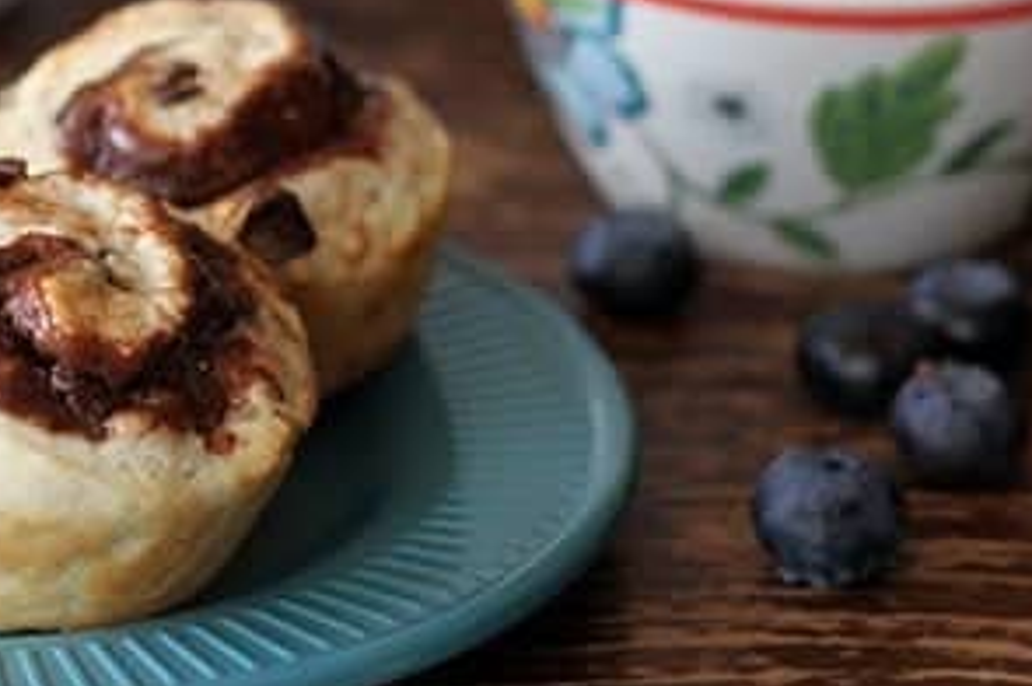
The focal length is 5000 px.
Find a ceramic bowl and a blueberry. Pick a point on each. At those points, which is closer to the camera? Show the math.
Ceramic bowl: at (816, 57), depth: about 70.7 cm
Blueberry: at (827, 519), depth: about 62.3 cm
Comparison: 62.3 < 70.7
Closer to the camera: blueberry
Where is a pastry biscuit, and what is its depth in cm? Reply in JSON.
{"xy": [36, 400], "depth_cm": 58.2}
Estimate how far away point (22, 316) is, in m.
0.587
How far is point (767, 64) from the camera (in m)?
0.710
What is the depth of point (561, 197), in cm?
74.5
